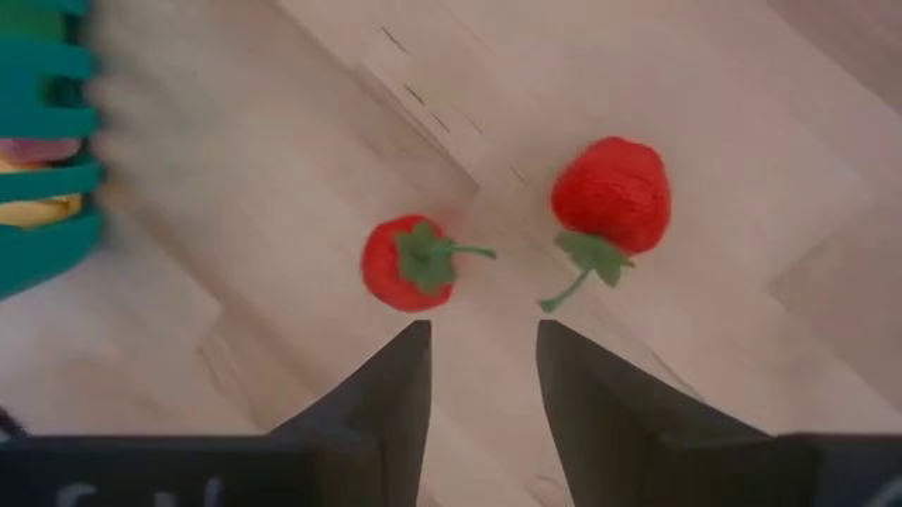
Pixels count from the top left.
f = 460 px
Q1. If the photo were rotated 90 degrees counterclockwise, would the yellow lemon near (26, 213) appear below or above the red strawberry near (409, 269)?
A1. below

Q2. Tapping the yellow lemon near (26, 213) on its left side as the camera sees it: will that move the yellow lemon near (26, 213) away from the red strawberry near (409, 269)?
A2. no

